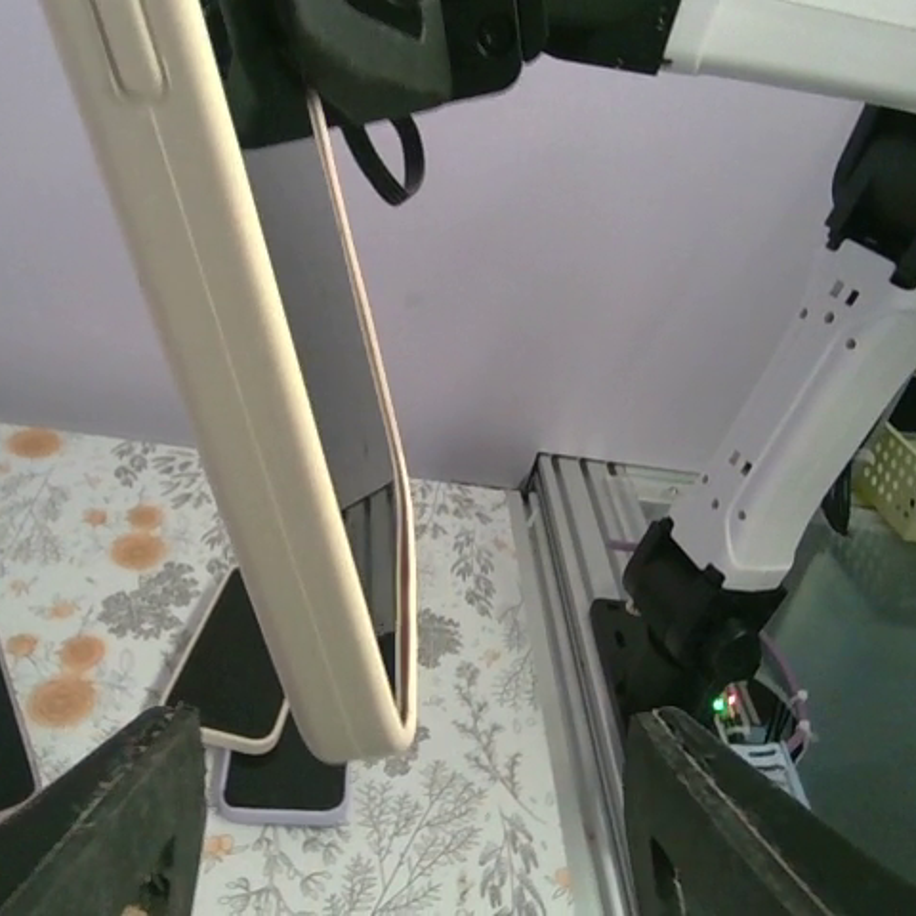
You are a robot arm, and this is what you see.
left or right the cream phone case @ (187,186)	left
